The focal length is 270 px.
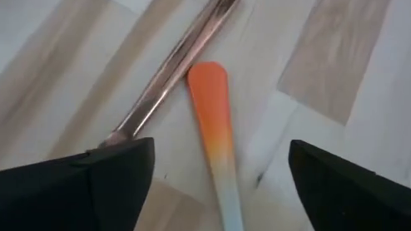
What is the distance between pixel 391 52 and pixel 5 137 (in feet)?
0.736

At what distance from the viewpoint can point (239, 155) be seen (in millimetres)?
143

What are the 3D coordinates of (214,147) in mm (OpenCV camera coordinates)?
(4, 16, 139)

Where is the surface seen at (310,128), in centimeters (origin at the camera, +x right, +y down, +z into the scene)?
(5.8, 0.7, 15.2)

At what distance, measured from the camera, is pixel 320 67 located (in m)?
0.162

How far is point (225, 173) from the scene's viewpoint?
0.457 feet

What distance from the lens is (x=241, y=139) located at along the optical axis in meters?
0.145

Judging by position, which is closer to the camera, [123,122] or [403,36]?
[123,122]

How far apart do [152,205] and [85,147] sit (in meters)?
0.044

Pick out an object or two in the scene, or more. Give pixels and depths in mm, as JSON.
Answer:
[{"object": "thin copper-handled utensil", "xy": [176, 59], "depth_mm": 149}, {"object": "orange-handled utensil", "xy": [210, 123], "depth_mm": 141}]

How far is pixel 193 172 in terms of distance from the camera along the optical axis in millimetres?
138

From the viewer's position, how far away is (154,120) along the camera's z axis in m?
0.140

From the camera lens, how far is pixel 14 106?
131 millimetres

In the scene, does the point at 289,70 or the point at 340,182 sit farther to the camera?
the point at 289,70

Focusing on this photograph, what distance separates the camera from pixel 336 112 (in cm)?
15.7

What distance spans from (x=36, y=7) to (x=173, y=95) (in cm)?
9.0

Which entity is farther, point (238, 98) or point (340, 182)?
point (238, 98)

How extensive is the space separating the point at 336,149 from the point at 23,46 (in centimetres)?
17.8
